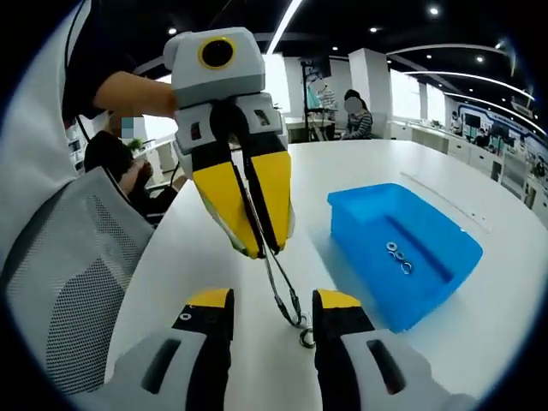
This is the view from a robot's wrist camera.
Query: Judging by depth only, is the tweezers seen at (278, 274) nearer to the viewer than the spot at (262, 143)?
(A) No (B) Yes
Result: A
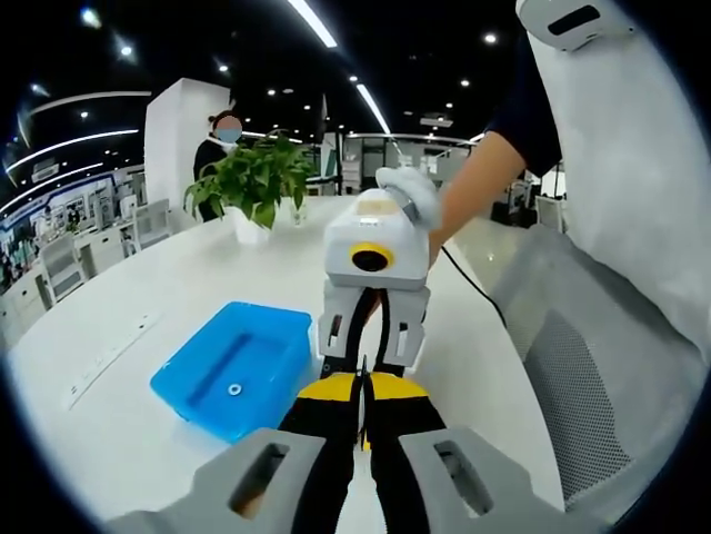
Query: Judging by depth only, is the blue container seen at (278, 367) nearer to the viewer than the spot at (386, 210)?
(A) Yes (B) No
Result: B
